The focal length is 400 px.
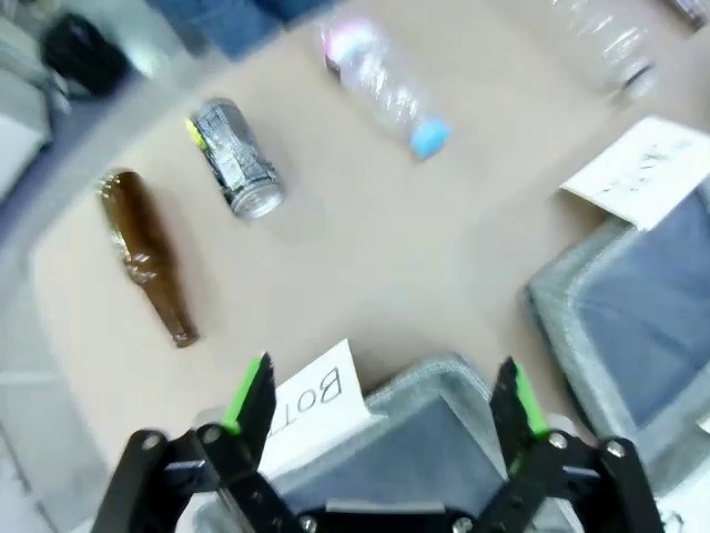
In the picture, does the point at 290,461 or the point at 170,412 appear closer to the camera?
the point at 290,461

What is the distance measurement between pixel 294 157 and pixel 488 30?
24.6 cm

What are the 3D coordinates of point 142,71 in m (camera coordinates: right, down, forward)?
(-0.930, -0.878, 1.439)

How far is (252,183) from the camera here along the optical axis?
333mm

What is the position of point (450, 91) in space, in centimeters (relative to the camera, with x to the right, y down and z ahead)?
(9.3, -17.5, 35.7)

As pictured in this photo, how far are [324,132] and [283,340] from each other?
202mm

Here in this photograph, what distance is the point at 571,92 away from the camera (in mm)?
337

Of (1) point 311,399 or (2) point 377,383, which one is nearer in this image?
(1) point 311,399

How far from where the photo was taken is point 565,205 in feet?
1.09

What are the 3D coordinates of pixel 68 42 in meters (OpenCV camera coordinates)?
(-1.138, -0.911, 1.113)

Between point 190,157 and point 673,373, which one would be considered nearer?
point 673,373

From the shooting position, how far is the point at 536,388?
0.33m

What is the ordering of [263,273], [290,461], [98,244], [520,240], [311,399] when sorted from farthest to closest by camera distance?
1. [98,244]
2. [263,273]
3. [520,240]
4. [311,399]
5. [290,461]

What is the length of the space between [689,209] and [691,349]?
0.460 feet

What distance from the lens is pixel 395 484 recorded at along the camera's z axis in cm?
33.8

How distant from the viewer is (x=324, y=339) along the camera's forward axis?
14.26 inches

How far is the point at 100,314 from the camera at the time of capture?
0.41 m

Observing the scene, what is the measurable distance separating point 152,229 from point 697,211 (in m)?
0.56

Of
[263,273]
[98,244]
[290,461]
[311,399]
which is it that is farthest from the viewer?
[98,244]

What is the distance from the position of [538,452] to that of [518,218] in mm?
288

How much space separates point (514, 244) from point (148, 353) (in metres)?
0.39

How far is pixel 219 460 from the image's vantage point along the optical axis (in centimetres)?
8.7

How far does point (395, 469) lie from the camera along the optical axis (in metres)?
0.34
